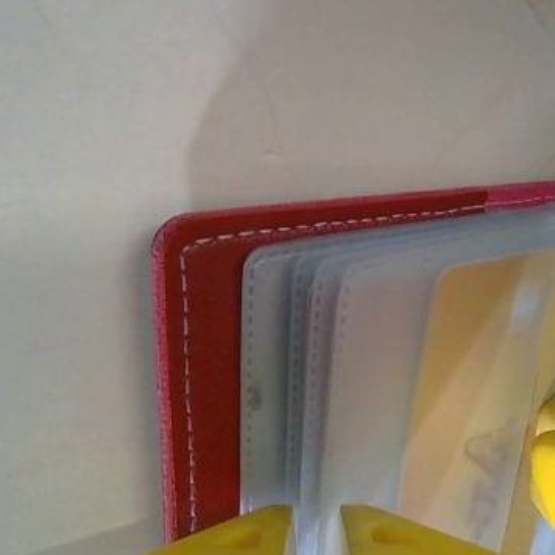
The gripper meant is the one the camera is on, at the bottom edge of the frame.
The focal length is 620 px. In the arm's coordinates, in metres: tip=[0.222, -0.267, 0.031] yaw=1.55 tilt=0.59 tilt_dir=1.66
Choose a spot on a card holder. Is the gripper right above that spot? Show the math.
Card holder: at (205, 373)
Going straight down, the gripper lands at: (305, 524)
Offset right in the image ~ -0.013 m
Offset up in the image ~ 0.028 m
Image right, in the arm's axes = (cos(yaw), sin(yaw)) = (cos(1.55), sin(1.55)) = (0.021, 1.000)
Image up, in the arm's axes = (-sin(yaw), cos(yaw)) = (-1.000, 0.021)
Move = offset right * image right + offset up * image up = -0.013 * (0.021, 1.000) + 0.028 * (-1.000, 0.021) = (-0.028, -0.012) m
Goal = tip + move = (0.222, -0.267) + (-0.028, -0.012) = (0.194, -0.279) m
Distance to move = sqrt((-0.028)**2 + (-0.012)**2) = 0.030 m
Lined up (within 0.02 m)? 0.030 >= 0.02, so no
